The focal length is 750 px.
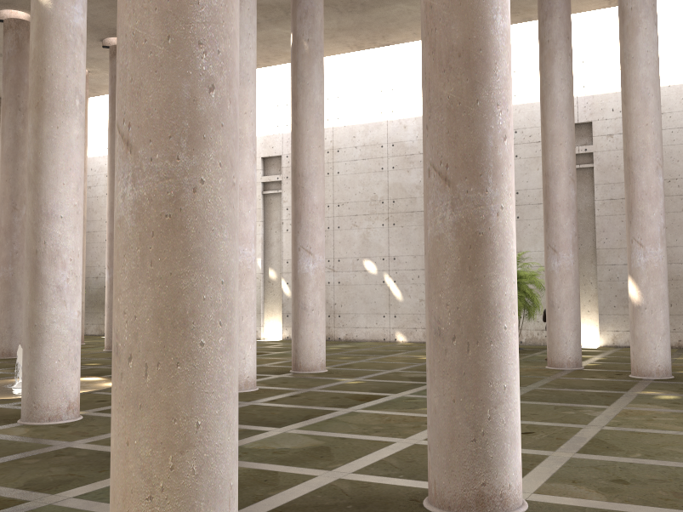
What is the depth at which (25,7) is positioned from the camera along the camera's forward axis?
2288cm

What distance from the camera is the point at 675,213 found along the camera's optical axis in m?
23.1

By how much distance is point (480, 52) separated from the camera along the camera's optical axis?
629 cm

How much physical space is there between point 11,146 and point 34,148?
43.0 ft

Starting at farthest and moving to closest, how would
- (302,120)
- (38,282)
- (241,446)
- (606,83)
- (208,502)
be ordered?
(606,83)
(302,120)
(38,282)
(241,446)
(208,502)

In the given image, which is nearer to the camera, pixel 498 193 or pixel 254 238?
pixel 498 193

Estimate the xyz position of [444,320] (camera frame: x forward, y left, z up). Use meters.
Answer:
(6.29, -0.86, -0.54)

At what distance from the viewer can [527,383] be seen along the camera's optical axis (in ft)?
48.9

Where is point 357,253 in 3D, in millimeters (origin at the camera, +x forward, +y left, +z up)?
(28431, -615, 115)

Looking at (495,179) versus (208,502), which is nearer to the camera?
(208,502)

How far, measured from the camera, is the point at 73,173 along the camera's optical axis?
1133cm

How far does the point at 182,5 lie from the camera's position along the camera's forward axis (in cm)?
472

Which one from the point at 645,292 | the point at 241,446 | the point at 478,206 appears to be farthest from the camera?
the point at 645,292

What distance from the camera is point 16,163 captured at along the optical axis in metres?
23.1

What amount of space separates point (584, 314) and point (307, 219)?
11.5 m

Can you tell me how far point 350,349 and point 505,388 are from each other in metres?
18.2

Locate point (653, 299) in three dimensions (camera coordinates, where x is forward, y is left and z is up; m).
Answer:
(15.38, -6.45, -0.91)

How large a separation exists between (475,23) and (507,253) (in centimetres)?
197

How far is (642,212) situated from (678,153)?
896cm

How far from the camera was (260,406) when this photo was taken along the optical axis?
12289 mm

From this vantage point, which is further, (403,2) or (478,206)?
(403,2)

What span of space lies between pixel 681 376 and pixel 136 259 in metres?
14.1

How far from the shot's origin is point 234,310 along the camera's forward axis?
492 cm
